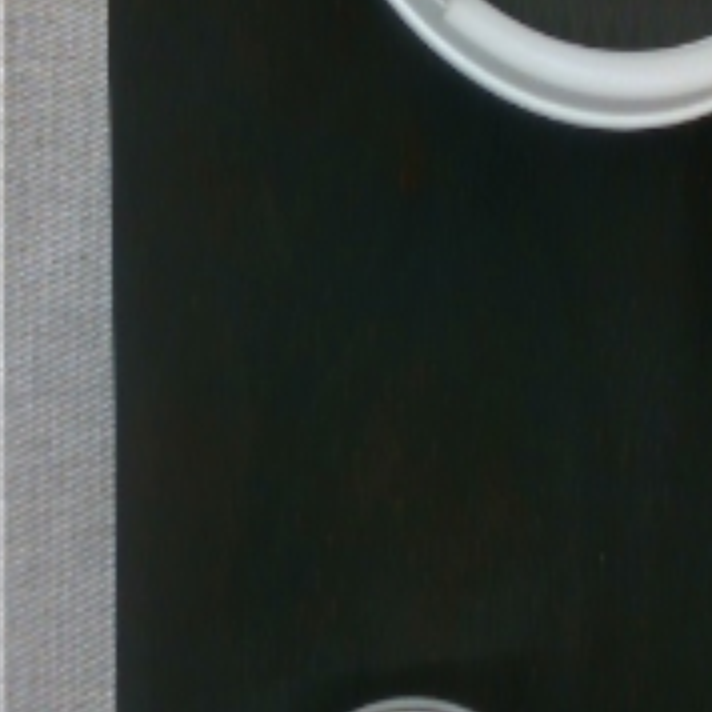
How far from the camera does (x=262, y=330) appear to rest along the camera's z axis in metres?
0.405

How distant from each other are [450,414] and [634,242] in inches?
3.74

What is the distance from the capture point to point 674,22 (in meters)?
0.414

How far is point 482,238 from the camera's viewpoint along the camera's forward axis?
415mm

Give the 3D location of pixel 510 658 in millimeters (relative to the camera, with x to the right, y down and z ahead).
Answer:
(62, 82, 399)

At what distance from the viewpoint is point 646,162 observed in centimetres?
42.4

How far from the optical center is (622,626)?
403mm

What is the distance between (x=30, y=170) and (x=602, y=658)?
26.8 centimetres

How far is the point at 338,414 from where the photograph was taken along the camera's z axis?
0.404 metres

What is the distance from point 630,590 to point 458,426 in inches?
3.30

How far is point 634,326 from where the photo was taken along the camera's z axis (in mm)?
416

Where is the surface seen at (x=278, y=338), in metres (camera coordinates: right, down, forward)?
(-0.032, -0.005, 0.405)

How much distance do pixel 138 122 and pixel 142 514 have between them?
108 mm

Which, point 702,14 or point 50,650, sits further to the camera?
point 702,14

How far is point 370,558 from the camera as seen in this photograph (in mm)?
399

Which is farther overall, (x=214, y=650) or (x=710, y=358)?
(x=710, y=358)

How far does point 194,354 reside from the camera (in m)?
0.402

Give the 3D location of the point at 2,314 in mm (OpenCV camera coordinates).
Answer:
(-141, -11, 399)

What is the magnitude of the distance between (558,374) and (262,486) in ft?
0.418

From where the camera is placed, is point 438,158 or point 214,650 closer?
point 214,650

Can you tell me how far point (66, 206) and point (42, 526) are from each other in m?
0.086
